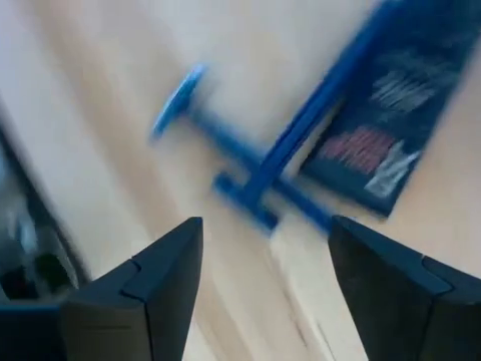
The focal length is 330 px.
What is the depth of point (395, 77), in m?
0.132
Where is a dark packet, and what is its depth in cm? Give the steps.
Location: (362, 159)
Opposite edges: (360, 65), (442, 109)
Span in the image = sqrt((442 - 360)^2 + (109 - 65)^2) = 93 px
Real span: about 3.7 cm
Distance = focal length * real span / span in the image = 330 * 3.7 / 93 = 13.1 cm
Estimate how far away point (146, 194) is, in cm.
20.9
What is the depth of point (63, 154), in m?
0.227
